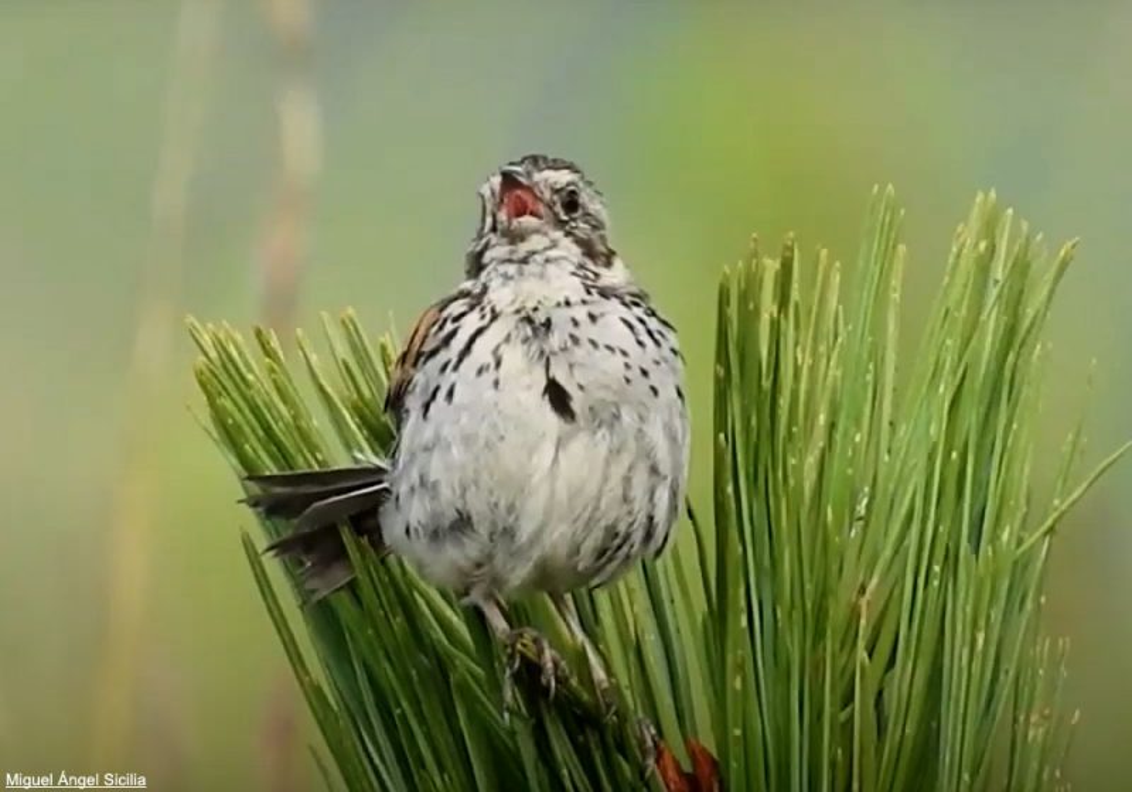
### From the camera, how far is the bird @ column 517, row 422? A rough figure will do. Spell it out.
Thirty-five centimetres

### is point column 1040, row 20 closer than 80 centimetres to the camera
Yep

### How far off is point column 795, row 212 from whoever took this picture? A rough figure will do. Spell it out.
Fifty centimetres

